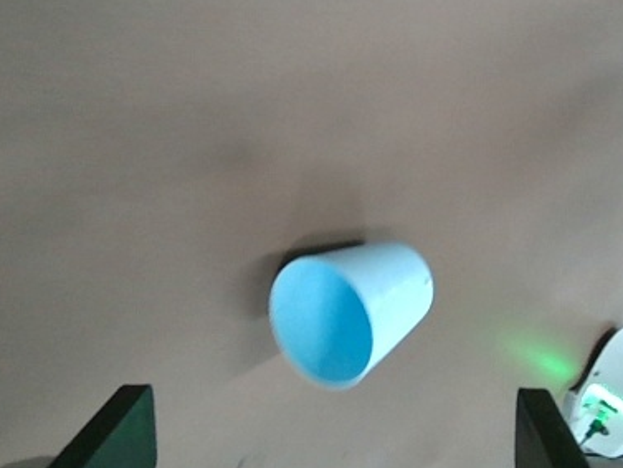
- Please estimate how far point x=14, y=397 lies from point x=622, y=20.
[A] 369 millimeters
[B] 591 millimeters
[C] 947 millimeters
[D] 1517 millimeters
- B
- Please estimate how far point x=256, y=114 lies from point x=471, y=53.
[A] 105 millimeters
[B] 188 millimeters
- B
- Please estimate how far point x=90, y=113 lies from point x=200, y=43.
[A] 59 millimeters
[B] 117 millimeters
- A
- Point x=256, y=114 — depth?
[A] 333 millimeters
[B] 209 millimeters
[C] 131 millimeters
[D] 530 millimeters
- A
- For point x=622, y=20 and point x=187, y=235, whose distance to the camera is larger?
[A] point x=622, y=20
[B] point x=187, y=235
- A
